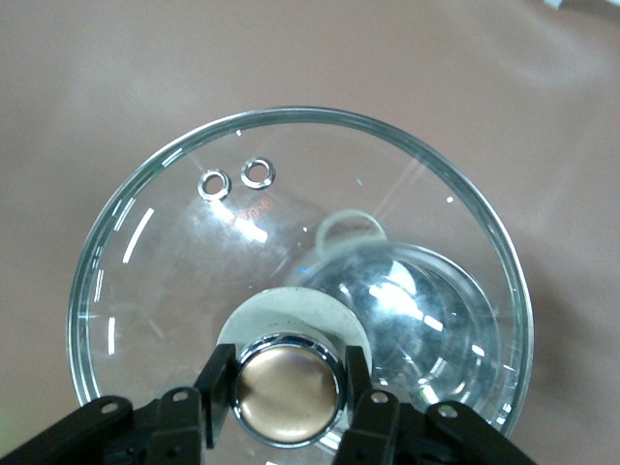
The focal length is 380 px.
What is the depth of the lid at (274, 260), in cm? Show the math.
Real span ≈ 24.2 cm
Endpoints: (84, 247), (523, 279)
Span in the image = √((523 − 84)² + (279 − 247)²) = 440 px
Distance from the camera = focal length × real span / span in the image = 380 × 24.2 / 440 = 20.9 cm
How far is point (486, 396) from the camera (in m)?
0.213
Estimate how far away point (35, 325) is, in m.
0.514
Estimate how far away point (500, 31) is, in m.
0.479
